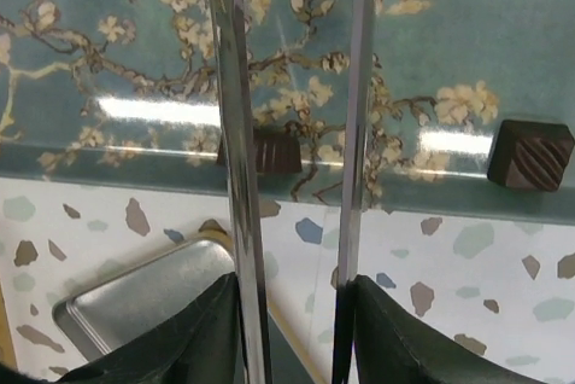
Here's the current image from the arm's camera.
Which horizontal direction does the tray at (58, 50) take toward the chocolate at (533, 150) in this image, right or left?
Right.
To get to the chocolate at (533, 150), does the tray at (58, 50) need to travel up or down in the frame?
Down.
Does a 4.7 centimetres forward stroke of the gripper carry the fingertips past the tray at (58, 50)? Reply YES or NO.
NO.
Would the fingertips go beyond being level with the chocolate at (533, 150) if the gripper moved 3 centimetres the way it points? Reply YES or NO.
NO.
